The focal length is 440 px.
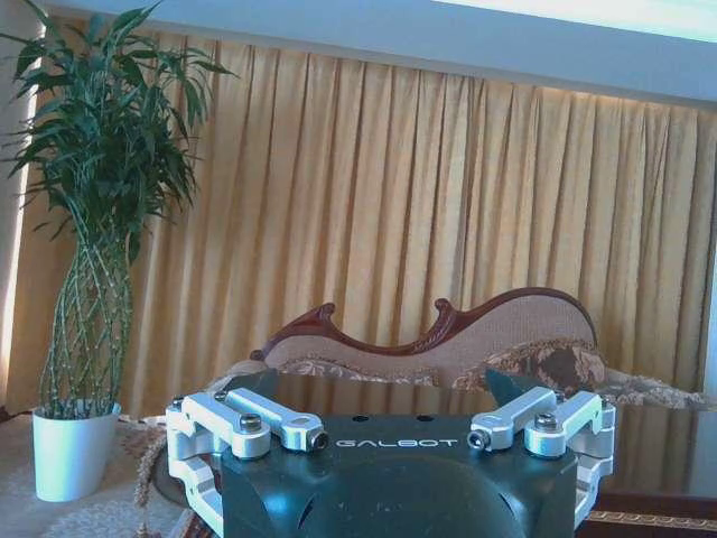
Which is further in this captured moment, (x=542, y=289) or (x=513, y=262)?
(x=513, y=262)

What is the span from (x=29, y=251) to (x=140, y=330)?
74.7 cm

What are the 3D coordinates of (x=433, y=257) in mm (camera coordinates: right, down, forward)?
(438, -102, 2648)

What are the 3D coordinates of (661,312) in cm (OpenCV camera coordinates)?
(192.9, 24.3, 279.8)

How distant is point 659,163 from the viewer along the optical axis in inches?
110.62

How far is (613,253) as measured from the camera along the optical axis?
2811 millimetres

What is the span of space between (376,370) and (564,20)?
1.754 metres

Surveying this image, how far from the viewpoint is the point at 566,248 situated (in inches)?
108.52

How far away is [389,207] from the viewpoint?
2.647 m

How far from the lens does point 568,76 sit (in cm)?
244.2

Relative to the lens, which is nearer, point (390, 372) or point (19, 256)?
point (390, 372)

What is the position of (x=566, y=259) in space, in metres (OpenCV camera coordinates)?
(1.293, -0.092, 2.754)

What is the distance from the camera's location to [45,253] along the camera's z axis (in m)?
2.446

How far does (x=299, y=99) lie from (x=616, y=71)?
5.717 ft

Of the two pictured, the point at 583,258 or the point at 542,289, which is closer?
the point at 542,289

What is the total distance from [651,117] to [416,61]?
157.7 cm

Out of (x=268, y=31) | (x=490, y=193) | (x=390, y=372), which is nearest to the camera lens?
(x=390, y=372)

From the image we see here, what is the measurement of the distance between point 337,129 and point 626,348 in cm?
221.7

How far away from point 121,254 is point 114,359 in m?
0.475

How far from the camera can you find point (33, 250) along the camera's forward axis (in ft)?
8.002

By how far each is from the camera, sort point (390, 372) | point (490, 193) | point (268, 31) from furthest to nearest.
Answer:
point (490, 193) → point (268, 31) → point (390, 372)

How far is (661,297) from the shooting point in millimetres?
2805

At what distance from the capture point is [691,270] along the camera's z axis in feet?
9.130
